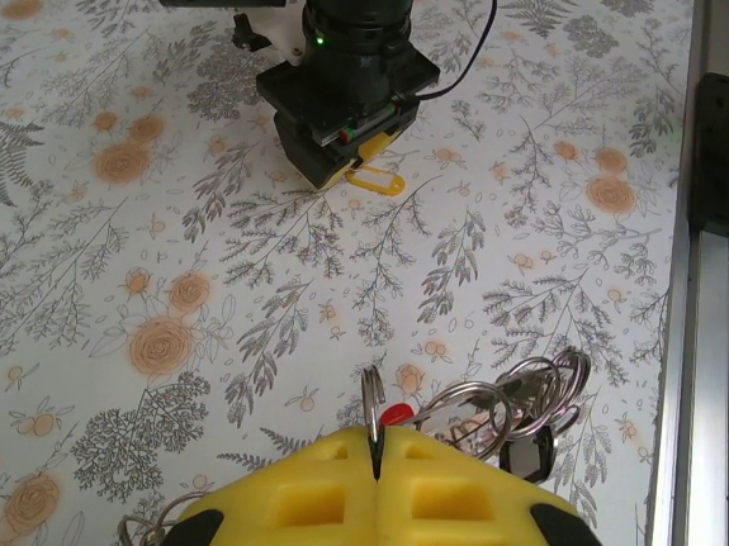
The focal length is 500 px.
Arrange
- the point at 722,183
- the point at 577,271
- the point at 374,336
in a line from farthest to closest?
the point at 722,183
the point at 577,271
the point at 374,336

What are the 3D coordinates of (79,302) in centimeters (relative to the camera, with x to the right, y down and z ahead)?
(-19.4, 2.0, 33.5)

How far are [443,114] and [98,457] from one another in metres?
0.372

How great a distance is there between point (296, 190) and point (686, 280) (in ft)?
0.992

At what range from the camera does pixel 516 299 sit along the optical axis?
34.6cm

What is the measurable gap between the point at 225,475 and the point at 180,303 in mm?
119

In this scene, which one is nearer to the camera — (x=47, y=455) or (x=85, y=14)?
(x=47, y=455)

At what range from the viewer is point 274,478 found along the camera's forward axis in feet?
0.237

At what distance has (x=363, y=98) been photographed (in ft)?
0.939

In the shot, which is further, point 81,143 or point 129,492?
point 81,143

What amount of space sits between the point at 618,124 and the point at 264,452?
408mm

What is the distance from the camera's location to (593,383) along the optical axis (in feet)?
1.030

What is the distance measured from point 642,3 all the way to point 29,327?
67.6cm

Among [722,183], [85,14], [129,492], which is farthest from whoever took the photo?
[85,14]

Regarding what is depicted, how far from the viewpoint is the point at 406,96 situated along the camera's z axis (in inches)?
12.12

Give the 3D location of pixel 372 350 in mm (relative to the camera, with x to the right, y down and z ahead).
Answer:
(5, 50, 323)

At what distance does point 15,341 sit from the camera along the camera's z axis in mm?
319

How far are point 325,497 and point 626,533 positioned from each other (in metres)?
0.272

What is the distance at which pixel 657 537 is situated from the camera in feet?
0.886

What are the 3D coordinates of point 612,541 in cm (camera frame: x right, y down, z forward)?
(13.6, 14.7, 26.8)

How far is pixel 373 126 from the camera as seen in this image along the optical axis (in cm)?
30.5

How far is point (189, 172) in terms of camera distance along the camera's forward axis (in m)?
0.399

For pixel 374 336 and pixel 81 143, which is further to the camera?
pixel 81 143
